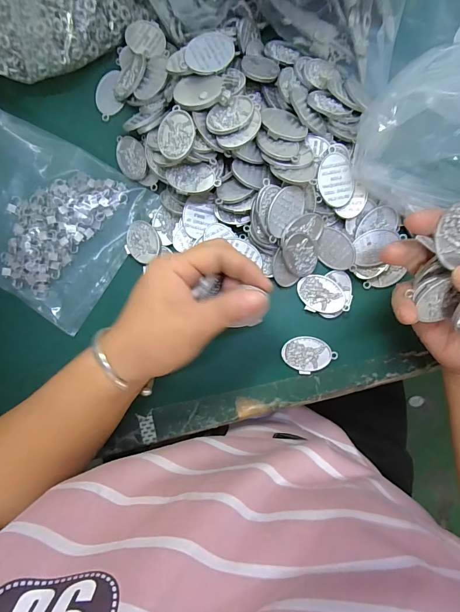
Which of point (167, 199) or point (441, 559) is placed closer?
point (441, 559)

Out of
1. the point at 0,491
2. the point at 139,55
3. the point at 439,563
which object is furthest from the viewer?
the point at 139,55

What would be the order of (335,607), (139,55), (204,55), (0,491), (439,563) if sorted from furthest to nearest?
(139,55) → (204,55) → (0,491) → (439,563) → (335,607)

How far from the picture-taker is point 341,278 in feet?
0.969

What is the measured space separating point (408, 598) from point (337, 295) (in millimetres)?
197

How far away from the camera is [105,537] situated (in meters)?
0.175

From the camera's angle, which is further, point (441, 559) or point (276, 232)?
point (276, 232)

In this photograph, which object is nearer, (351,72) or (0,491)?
(0,491)

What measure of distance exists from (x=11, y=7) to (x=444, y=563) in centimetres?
48.1

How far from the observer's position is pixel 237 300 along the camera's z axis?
8.49 inches

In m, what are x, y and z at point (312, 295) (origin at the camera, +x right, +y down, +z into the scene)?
(0.072, -0.009, 0.294)

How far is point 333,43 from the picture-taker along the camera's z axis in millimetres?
299

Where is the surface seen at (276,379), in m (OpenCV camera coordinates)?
(0.041, 0.065, 0.296)

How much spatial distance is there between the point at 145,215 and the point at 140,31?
6.43 inches

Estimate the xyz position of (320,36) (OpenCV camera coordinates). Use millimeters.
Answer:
(80, -237, 294)

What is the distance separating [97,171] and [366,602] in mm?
351

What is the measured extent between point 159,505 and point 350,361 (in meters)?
0.189

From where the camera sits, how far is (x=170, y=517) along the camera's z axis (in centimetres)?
18.6

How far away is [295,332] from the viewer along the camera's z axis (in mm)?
296

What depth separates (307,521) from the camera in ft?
0.660

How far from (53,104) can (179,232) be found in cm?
18.0

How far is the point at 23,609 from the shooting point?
142mm

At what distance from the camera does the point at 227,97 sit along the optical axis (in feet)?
0.857
